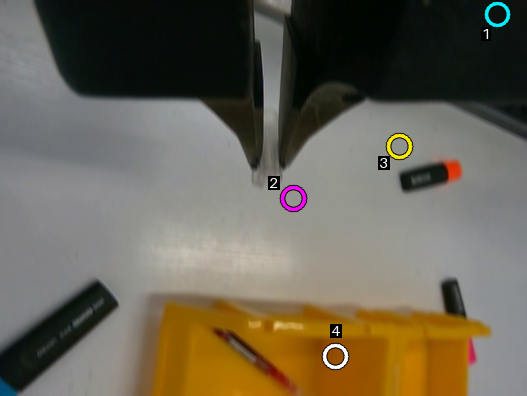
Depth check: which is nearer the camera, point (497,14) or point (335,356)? Point (497,14)
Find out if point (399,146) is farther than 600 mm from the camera No
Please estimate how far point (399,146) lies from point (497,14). 401 mm
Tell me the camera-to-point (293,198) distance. 316 mm
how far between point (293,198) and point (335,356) 152 mm
